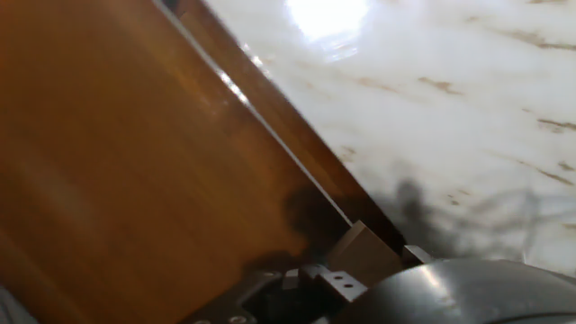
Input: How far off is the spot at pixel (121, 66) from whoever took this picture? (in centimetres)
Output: 23.1
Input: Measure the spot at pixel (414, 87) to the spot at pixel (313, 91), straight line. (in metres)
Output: 0.120
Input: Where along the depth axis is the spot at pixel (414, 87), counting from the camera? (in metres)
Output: 0.487
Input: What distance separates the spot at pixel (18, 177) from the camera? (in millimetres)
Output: 247
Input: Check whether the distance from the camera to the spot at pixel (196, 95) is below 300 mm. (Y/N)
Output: Y.
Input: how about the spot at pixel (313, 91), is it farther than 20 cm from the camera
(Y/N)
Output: Y.
